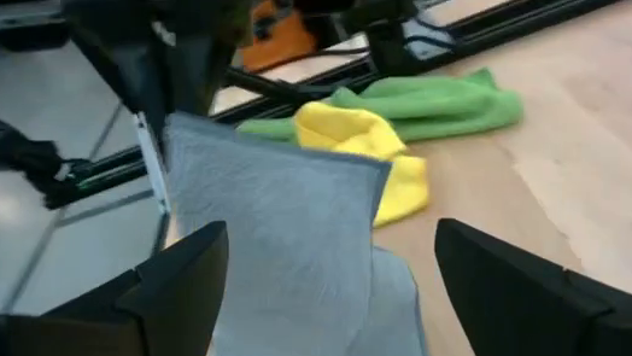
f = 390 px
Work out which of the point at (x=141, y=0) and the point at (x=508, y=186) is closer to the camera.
The point at (x=141, y=0)
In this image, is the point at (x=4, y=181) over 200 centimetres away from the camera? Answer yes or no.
Yes
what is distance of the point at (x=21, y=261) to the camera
~201.4 centimetres
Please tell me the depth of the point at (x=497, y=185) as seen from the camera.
~39.2 centimetres
